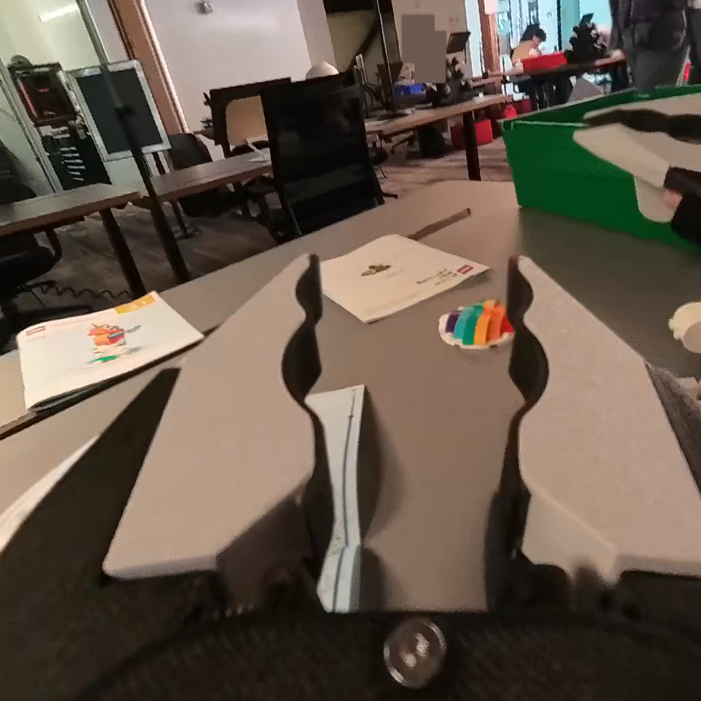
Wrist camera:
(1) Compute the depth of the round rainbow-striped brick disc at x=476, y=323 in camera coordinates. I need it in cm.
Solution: About 33.5 cm from the camera.
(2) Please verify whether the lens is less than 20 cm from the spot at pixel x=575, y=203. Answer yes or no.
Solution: No.
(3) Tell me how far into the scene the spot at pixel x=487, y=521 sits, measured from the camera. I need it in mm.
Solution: The spot at pixel x=487, y=521 sits about 212 mm away.
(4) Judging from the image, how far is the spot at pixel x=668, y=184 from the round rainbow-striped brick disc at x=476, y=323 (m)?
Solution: 0.144 m
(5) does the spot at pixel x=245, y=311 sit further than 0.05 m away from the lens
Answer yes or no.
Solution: Yes.
